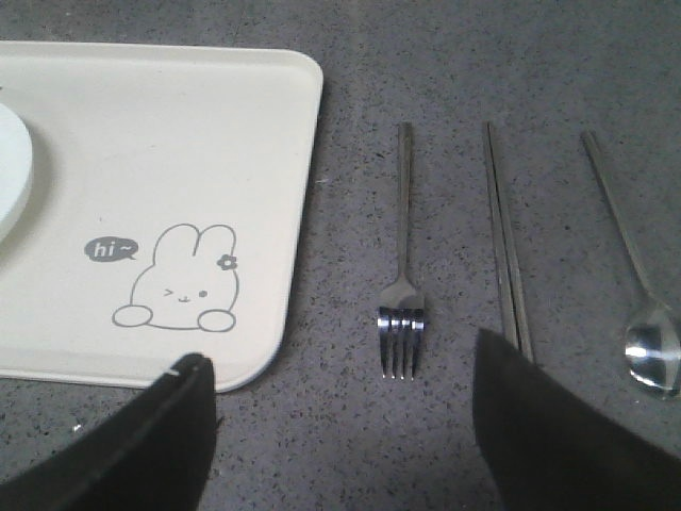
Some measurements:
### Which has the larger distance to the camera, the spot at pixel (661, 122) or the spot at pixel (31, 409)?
the spot at pixel (661, 122)

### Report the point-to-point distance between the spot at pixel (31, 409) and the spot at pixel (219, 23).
roughly 13.0 in

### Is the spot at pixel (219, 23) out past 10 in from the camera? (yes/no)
yes

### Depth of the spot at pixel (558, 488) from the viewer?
roughly 3.1 in

